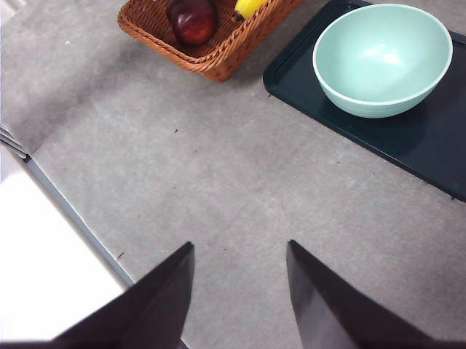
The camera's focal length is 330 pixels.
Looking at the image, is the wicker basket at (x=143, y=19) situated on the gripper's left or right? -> left
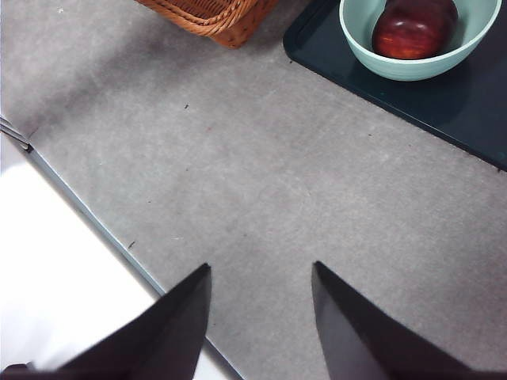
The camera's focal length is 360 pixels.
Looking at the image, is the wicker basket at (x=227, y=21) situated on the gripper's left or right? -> left
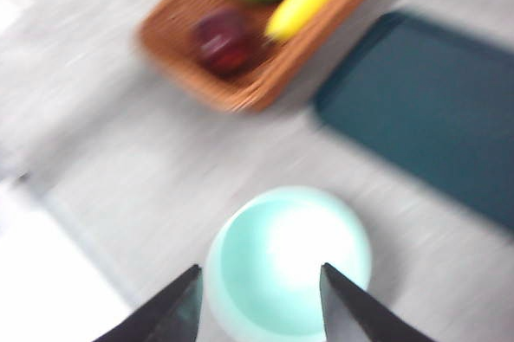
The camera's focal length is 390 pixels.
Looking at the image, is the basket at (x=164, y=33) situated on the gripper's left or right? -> left
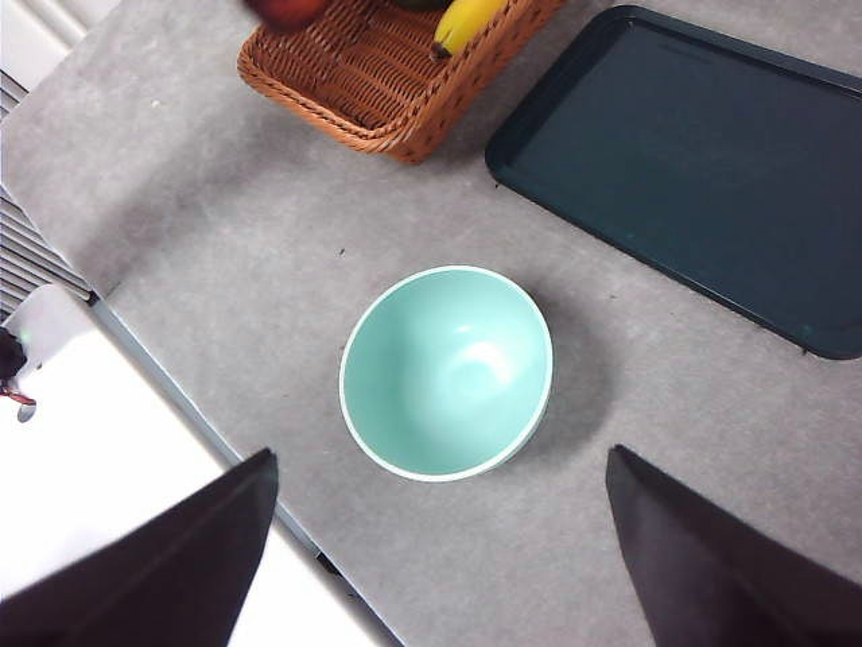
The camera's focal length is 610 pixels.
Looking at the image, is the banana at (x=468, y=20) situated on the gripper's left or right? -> right
